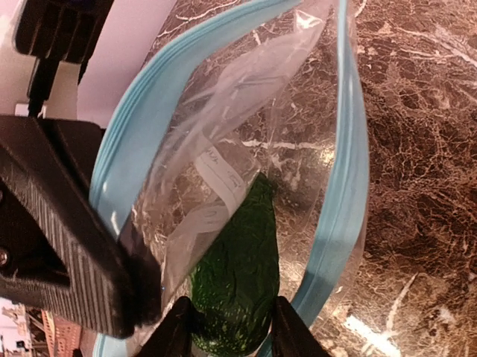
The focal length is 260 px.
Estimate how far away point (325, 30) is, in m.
0.218
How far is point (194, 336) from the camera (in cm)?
8.0
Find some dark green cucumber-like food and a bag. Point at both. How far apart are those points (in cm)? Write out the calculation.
Dark green cucumber-like food: pixel (235, 278), depth ≈ 8.7 cm
Bag: pixel (269, 107), depth ≈ 25.1 cm
Difference across the image ≈ 11.5 cm
Depth difference = 25.1 − 8.7 = 16.4 cm
Distance = √(difference across the image² + depth difference²) = √(11.5² + 16.4²) = 20.0 cm
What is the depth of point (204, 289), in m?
0.086
